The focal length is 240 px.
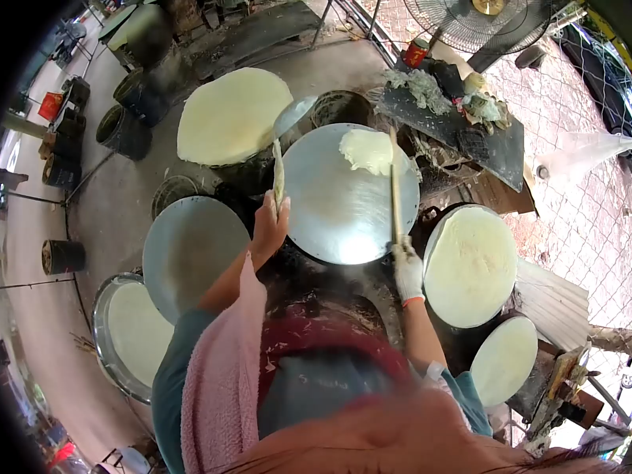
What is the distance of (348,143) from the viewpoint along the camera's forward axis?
61.2cm

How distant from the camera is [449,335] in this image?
32.23 inches

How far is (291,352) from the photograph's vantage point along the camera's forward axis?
0.28m

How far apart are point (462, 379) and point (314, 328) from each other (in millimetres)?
318

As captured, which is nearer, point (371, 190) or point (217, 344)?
point (217, 344)

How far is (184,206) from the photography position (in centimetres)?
60.7

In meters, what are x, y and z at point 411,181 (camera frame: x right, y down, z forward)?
(0.260, -0.155, 0.621)

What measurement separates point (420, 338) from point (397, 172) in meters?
0.42

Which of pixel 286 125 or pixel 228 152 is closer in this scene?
pixel 286 125

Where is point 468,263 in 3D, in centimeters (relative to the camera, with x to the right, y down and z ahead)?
(45.0, 7.4, 61.5)

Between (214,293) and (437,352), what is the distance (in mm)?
455

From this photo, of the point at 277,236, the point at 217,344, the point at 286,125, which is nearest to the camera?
the point at 217,344

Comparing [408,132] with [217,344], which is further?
[408,132]

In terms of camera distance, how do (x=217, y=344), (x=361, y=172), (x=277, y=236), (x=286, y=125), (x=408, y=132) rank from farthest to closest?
(x=408, y=132)
(x=361, y=172)
(x=277, y=236)
(x=286, y=125)
(x=217, y=344)

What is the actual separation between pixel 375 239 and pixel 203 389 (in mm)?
532

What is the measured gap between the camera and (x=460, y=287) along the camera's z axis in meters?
0.62

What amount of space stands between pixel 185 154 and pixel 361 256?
596 mm

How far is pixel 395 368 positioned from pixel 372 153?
518 millimetres

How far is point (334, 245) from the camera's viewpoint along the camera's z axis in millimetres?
616

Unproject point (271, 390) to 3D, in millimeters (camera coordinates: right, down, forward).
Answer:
(-51, 155, 211)

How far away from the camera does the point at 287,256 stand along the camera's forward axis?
93.6 cm

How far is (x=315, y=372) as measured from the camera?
243 millimetres

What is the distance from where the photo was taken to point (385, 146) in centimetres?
60.4
